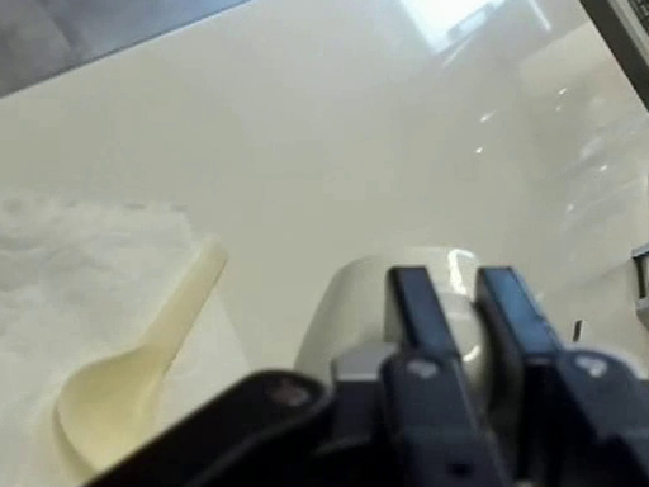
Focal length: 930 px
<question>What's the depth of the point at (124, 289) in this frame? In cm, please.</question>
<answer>The depth is 32.9 centimeters.</answer>
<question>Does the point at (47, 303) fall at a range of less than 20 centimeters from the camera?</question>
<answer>no</answer>
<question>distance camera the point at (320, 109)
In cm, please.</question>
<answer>The point at (320, 109) sits about 54.6 centimeters away.</answer>
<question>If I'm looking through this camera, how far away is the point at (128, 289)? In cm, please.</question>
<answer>Approximately 33.0 centimeters.</answer>
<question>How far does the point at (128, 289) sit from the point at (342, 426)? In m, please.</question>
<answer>My estimate is 0.219 meters.</answer>
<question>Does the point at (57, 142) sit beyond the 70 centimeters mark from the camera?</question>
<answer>no</answer>
